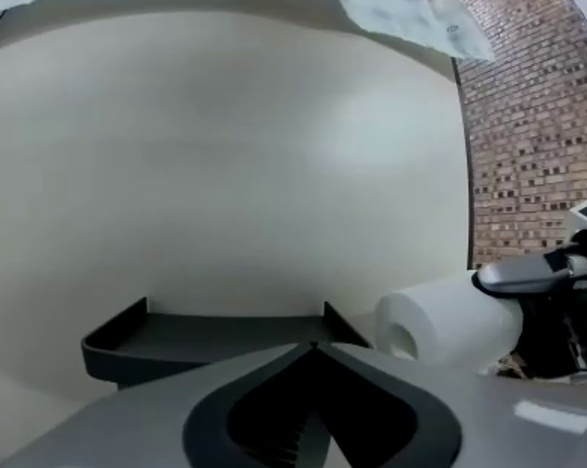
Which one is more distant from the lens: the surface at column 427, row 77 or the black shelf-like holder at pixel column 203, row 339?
The surface at column 427, row 77.
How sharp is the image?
The image is somewhat soft and lacks fine detail.
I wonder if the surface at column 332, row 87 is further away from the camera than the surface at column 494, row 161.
No.
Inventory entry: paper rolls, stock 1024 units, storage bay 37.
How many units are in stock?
1024 units
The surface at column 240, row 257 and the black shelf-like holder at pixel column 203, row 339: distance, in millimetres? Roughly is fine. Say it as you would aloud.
Eighty-two millimetres.
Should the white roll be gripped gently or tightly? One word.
Gently
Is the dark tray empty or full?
It looks empty
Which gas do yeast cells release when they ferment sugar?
Carbon dioxide
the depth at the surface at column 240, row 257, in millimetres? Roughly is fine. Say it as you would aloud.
Two hundred eleven millimetres.
